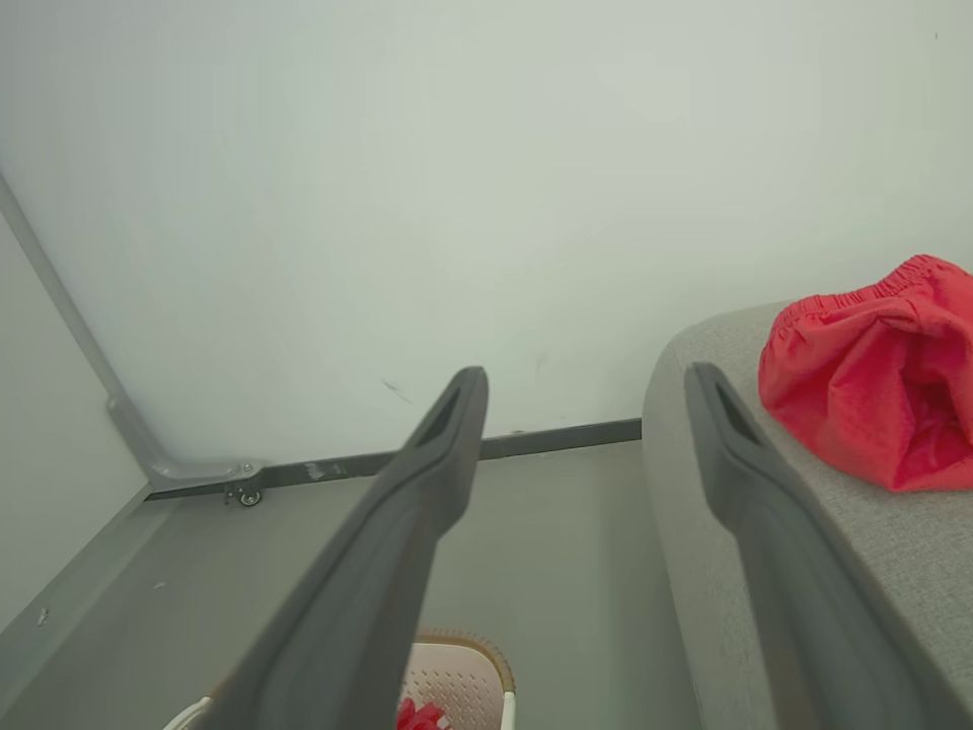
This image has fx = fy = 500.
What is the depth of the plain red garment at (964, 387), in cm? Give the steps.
Actual span ≈ 12.4 cm
Opposite edges: (956, 266), (972, 487)
Span in the image = sqrt((972 - 956)^2 + (487 - 266)^2) = 222 px
Distance from the camera = focal length * actual span / span in the image = 500 * 12.4 / 222 = 27.9 cm
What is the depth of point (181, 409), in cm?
95.1
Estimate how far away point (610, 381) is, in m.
0.921
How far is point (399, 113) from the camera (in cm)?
69.9
